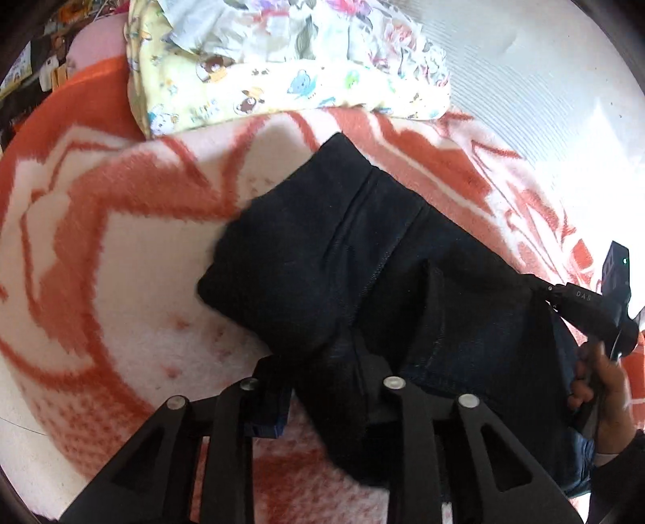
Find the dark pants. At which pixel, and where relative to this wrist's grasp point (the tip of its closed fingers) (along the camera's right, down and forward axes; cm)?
(363, 250), offset (2.7, -4.8, 2.2)

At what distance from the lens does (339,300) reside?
13.6 centimetres

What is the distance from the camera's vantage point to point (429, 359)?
0.430ft

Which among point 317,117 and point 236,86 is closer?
point 236,86

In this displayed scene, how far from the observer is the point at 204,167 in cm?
16.5

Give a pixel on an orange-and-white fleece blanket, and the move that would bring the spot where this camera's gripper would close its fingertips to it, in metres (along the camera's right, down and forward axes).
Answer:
(121, 226), offset (-0.130, -0.065, -0.008)

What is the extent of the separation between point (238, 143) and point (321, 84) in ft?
0.362

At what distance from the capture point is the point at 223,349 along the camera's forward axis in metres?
0.120

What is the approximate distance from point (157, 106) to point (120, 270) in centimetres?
12.7

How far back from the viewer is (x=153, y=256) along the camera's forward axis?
126 mm

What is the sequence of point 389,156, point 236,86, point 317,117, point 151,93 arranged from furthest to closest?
point 389,156 > point 317,117 > point 236,86 > point 151,93

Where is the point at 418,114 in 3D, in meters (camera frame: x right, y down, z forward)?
(0.169, -0.269, 0.338)

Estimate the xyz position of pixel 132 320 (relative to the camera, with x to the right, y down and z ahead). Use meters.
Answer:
(-0.104, 0.027, 0.107)

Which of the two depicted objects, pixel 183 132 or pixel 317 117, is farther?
pixel 317 117

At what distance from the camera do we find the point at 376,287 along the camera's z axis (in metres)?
0.151

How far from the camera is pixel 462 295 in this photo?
0.167 m

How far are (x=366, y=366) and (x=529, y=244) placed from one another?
39.5 cm

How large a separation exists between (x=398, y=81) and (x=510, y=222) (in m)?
0.268

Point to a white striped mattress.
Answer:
[544, 81]

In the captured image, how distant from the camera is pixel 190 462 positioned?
0.167ft
